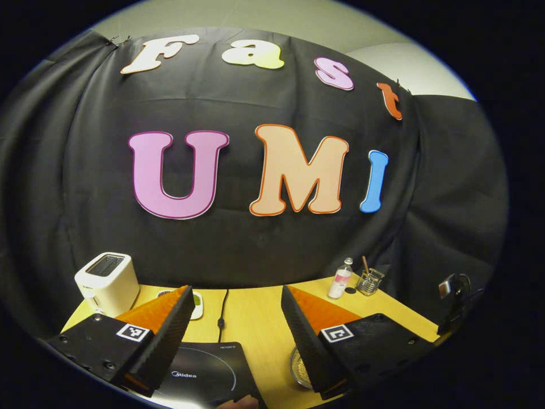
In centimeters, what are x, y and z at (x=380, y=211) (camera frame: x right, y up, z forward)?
(50.9, -3.2, 73.8)

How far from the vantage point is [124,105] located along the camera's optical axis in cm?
34.6

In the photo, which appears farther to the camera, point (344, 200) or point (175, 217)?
point (344, 200)

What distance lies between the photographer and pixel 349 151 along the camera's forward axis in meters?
0.605

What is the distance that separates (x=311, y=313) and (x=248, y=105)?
22.18 inches

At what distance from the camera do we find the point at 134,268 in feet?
1.452

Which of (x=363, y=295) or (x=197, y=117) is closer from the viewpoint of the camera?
(x=197, y=117)

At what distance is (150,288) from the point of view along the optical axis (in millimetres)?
450

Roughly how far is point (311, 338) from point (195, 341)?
43.3cm

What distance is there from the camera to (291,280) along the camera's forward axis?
2.151 ft

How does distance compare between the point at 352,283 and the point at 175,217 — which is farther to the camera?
the point at 352,283

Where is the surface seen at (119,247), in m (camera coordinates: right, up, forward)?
(-0.487, -0.159, 0.416)

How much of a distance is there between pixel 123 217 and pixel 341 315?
59.0 cm

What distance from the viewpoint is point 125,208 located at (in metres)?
0.409

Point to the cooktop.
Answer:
(205, 372)

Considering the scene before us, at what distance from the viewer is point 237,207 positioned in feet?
1.696

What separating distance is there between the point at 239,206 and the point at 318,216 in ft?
0.918

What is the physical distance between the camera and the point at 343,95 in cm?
55.9
